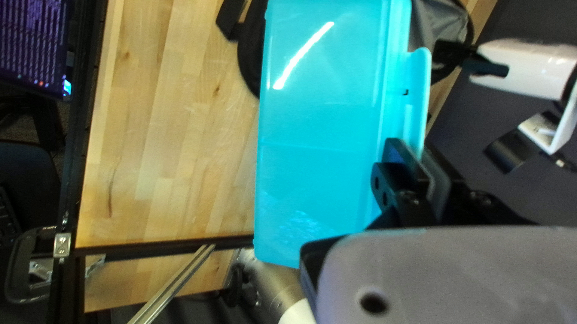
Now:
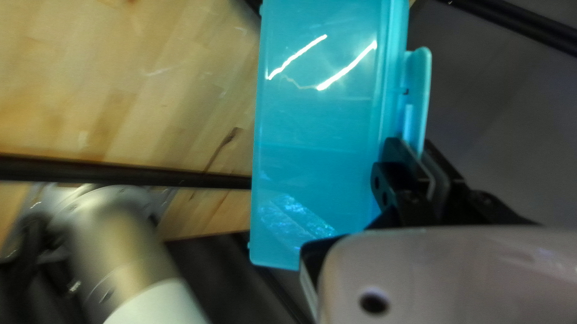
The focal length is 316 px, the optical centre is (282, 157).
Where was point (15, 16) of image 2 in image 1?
[231, 179]
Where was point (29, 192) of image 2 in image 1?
[234, 253]
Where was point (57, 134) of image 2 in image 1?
[245, 223]
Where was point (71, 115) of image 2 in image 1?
[250, 213]
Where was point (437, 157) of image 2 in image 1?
on the gripper
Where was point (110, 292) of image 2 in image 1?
[280, 303]
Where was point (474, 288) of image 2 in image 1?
on the gripper
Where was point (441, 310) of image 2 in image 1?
on the gripper
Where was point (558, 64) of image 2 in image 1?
out of view
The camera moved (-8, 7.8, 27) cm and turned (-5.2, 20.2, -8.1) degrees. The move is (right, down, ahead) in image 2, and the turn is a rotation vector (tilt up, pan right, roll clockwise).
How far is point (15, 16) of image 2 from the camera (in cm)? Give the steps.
Same point in image 1: (231, 179)
Lens distortion: small
With the camera's turn undone = (231, 179) rotated by (5.2, -20.2, 8.1) degrees = (104, 134)
Parallax in y = 134 - 16 = 118 px
Pixels from centre = 134 - 157 = -23 px
Depth = (focal length * move down - pixels from centre * move ahead) / parallax = (316 * 7.8 - (-23) * 27) / 118 = (2464.8 - (-621)) / 118 = 3085.8 / 118 = 26.2 cm
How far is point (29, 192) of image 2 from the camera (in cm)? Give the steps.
Same point in image 1: (234, 253)
Lens distortion: small
With the camera's turn undone = (234, 253) rotated by (5.2, -20.2, 8.1) degrees = (98, 216)
Parallax in x = 98 - 29 = 69 px
Pixels from centre = 98 - 282 = -184 px
Depth = (focal length * move right - pixels from centre * move ahead) / parallax = (316 * (-8) - (-184) * 27) / 69 = (-2528 - (-4968)) / 69 = 2440 / 69 = 35.4 cm
